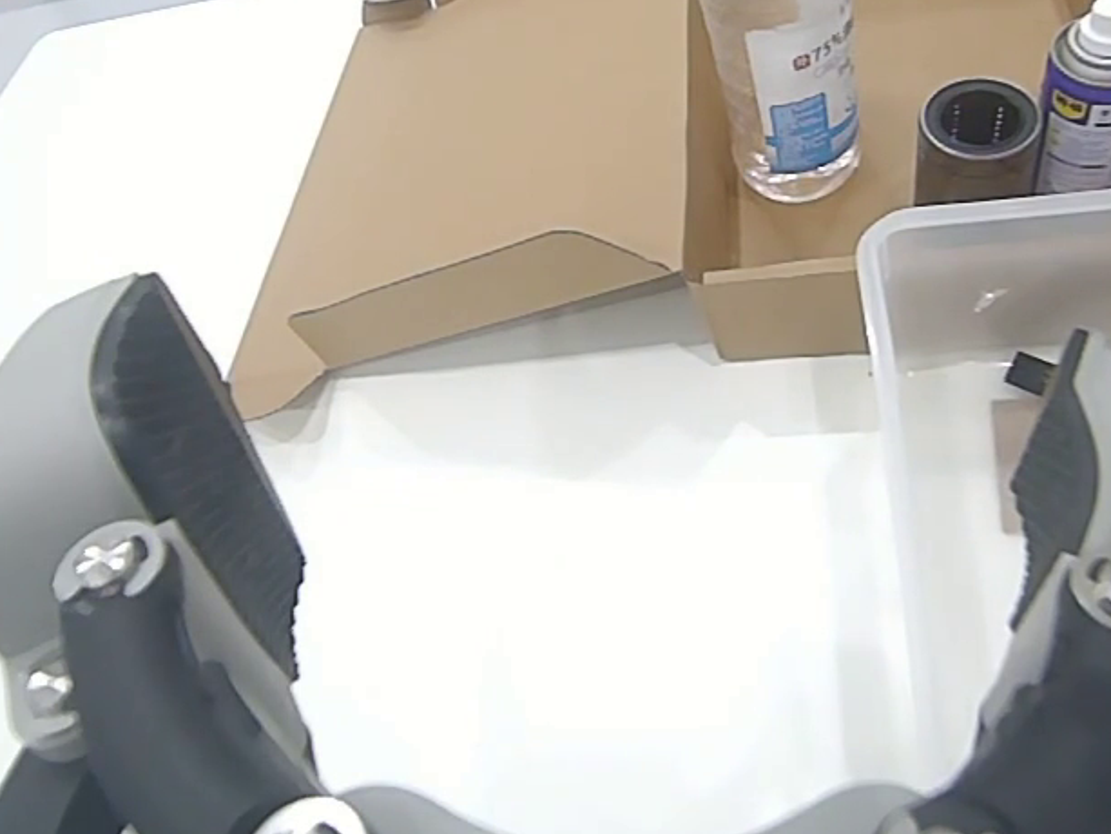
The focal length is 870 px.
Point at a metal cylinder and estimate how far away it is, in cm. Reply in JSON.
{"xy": [975, 140], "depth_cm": 40.1}
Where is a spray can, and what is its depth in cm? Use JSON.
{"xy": [1104, 67], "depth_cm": 34.2}
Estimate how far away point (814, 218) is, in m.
0.45
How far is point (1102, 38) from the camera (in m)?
0.34
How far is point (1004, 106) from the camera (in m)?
0.39
